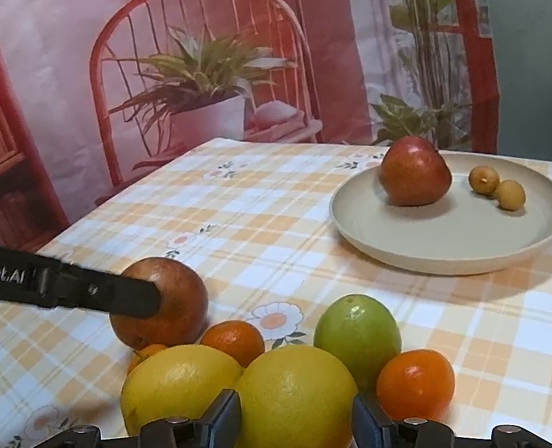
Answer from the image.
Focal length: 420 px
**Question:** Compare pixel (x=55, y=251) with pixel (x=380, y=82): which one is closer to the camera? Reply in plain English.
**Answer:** Between pixel (x=55, y=251) and pixel (x=380, y=82), the lens is nearest to pixel (x=55, y=251).

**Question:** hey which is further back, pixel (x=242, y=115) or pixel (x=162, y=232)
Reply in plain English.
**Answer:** Of the pair pixel (x=242, y=115) and pixel (x=162, y=232), the one farther out is pixel (x=242, y=115).

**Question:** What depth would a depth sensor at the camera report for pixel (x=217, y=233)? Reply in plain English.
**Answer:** The z-distance from the camera to pixel (x=217, y=233) is 42.0cm.

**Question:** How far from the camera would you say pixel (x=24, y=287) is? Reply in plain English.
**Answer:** Pixel (x=24, y=287) has a depth from the camera of 13.2cm.

